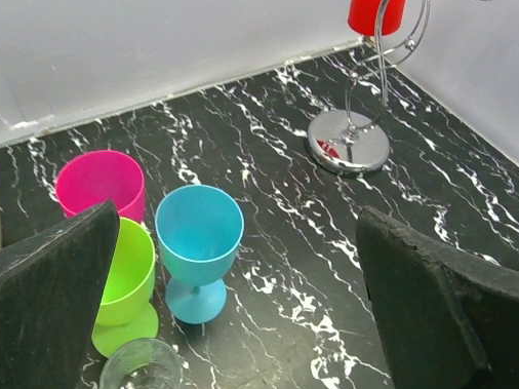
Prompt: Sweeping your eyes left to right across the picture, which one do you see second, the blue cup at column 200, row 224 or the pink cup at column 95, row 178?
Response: The blue cup

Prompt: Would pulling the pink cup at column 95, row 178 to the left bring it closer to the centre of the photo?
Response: No

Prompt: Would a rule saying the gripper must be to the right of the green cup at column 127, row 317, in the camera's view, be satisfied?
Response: Yes

